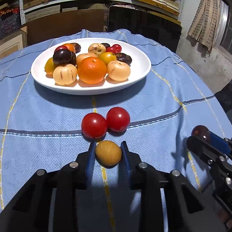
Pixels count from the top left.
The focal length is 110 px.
Q1. Depth reading at the small yellow-brown fruit at <108, 153>? Roughly is fine. Answer in a sentence.
A1. I'd estimate 103 mm.

Q2. Where along the depth axis is the white plate at <138, 78>, counting from the camera? Roughly is fine. Answer in a sentence.
A2. I'd say 155 mm.

Q3. Could you estimate how far the bench at <20, 152> is from the camera? Roughly is fine. Answer in a sentence.
A3. It's about 100 mm away.

Q4. Checking: how far is the small yellow-brown fruit at <108, 153> from the white plate at <138, 78>? Roughly is fine. Tell me briefly.
A4. Around 113 mm, point to point.

Q5. What's the z-distance of pixel <85, 88> from the camera? Roughly is fine. Answer in a sentence.
A5. It's roughly 129 mm from the lens.

Q6. Of pixel <48, 73> and pixel <95, 162>, which sits deeper in the scene? Answer in a sentence.
A6. Pixel <48, 73> is the more distant one.

